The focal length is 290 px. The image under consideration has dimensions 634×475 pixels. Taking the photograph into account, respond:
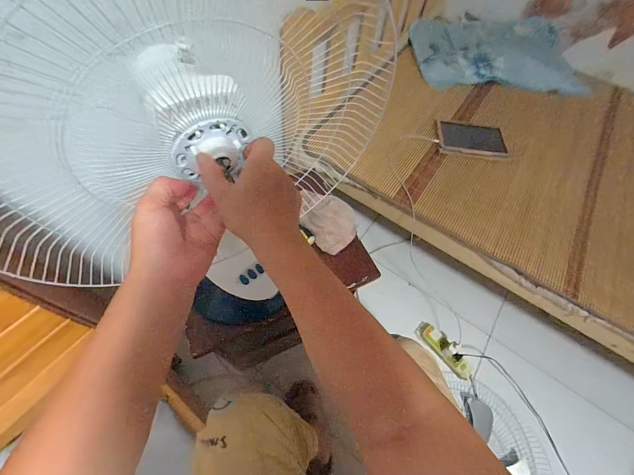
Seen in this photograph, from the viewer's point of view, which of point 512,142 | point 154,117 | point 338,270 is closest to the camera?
point 154,117

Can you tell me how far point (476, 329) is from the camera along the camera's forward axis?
103.7cm

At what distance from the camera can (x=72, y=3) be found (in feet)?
0.54

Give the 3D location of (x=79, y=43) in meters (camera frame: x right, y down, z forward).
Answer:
(-0.156, -0.127, 0.186)

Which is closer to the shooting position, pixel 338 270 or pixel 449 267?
pixel 338 270

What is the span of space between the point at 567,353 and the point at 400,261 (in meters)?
0.61

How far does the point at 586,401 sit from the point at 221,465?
4.024 feet

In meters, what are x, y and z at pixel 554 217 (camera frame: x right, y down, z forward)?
(0.666, -0.055, 0.812)

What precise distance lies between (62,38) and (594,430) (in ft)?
5.34

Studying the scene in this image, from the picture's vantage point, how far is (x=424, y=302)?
1.08 metres

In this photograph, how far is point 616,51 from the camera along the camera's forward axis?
3.588ft

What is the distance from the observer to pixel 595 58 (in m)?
1.15

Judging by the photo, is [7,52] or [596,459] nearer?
[7,52]

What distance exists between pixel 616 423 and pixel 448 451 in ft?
3.98

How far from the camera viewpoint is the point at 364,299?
3.909ft

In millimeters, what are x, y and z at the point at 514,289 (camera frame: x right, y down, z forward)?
(564, 149, 826)

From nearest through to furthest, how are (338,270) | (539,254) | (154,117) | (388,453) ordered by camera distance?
(388,453) → (154,117) → (338,270) → (539,254)

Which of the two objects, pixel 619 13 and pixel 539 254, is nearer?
pixel 539 254

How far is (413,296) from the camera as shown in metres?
1.10

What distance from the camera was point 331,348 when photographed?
0.27 meters

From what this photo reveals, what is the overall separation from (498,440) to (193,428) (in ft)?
2.85

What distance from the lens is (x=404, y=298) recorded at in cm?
112.6

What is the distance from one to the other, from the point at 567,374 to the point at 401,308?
58.5 cm
